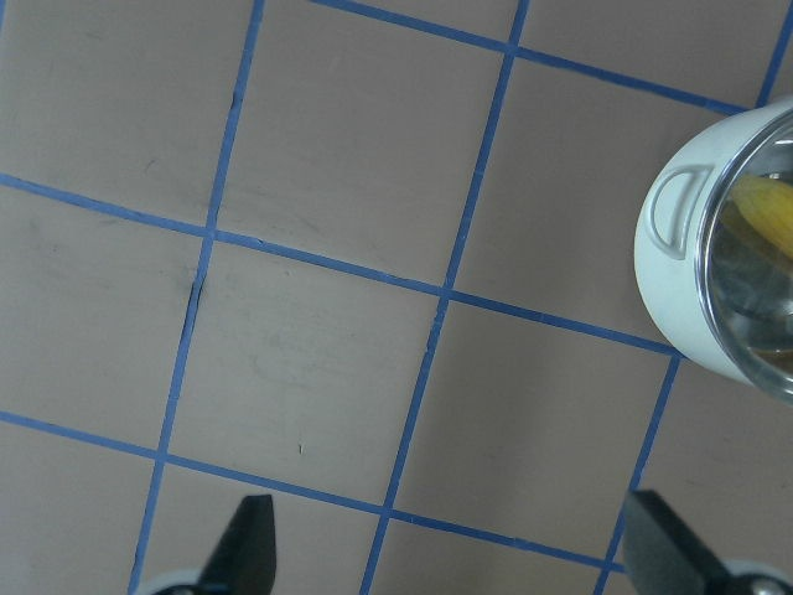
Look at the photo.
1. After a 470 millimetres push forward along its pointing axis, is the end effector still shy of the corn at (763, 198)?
No
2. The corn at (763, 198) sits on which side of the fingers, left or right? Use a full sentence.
To grasp the corn at (763, 198), the jaws have to slide right.
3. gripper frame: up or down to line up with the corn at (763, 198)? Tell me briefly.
The gripper should go up.
